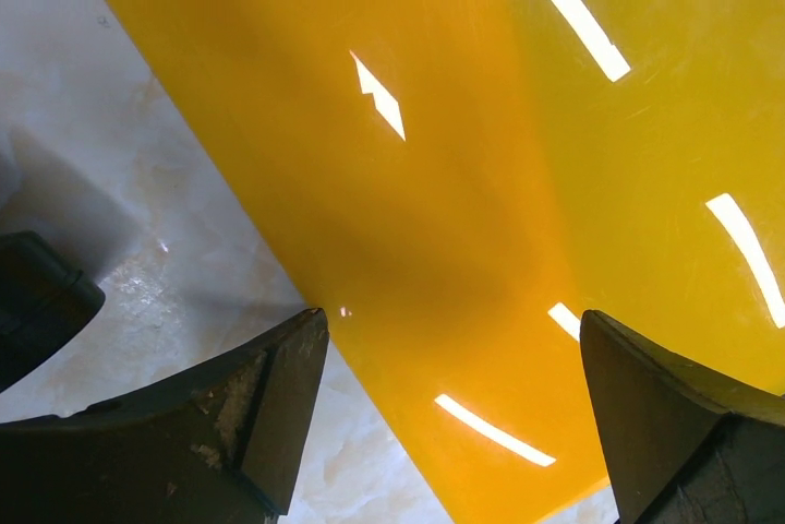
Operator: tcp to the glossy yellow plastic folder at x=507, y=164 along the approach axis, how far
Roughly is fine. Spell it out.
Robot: Four centimetres
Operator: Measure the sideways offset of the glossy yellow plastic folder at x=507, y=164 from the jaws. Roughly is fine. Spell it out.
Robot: Two centimetres to the right
